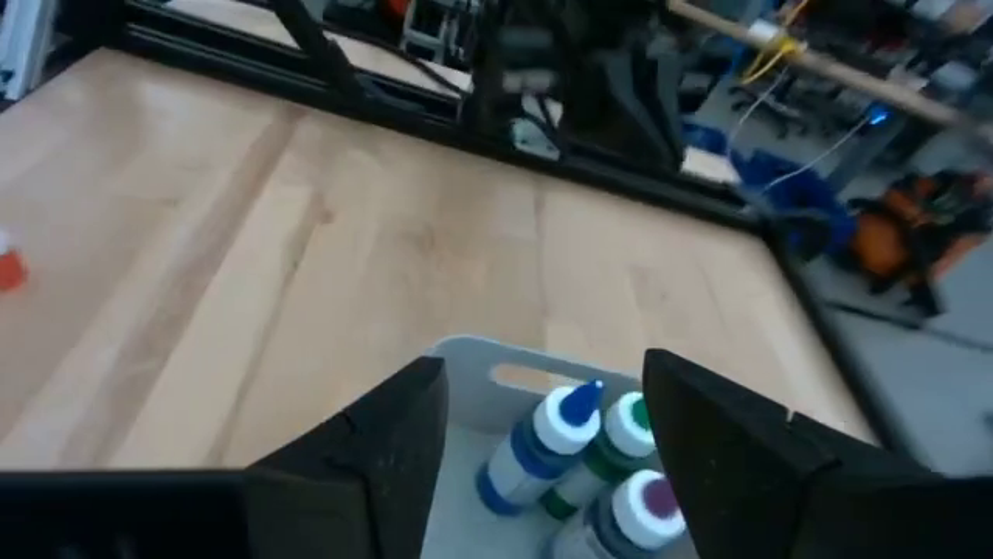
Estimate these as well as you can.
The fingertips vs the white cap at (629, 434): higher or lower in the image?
higher
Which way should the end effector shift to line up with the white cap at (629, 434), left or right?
right
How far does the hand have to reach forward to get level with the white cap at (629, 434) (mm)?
87 mm
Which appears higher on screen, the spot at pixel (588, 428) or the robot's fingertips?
the robot's fingertips
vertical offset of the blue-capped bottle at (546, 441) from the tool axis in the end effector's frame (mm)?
down by 86 mm
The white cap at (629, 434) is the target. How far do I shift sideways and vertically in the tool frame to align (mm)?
right by 46 mm; down by 84 mm
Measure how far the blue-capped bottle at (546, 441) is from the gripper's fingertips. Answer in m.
0.122 m
